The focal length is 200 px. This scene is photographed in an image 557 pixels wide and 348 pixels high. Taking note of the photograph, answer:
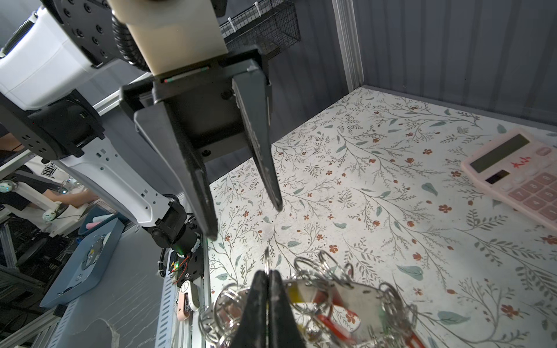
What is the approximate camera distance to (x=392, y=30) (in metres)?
0.57

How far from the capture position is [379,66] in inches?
26.50

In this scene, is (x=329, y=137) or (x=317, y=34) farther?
(x=317, y=34)

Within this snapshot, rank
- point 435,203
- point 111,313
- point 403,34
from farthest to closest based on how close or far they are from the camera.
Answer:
point 403,34, point 111,313, point 435,203

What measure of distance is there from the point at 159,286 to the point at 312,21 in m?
0.89

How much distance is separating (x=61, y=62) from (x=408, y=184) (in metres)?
0.56

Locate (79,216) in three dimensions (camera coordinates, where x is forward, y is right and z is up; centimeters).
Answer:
(104.8, -101.3, -23.8)

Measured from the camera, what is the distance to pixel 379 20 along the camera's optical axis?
1.928 ft

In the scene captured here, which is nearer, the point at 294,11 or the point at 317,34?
the point at 294,11

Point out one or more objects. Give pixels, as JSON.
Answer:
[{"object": "calculator", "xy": [518, 172]}]

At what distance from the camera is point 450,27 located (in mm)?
440

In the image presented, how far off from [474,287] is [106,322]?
2.479 feet

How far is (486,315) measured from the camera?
238mm

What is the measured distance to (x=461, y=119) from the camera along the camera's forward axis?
1.465ft

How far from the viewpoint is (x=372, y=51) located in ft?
2.19

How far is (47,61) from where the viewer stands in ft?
0.72

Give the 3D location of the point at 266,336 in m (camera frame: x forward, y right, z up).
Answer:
(0.061, 0.000, -0.049)

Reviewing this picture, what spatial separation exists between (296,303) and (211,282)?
313mm
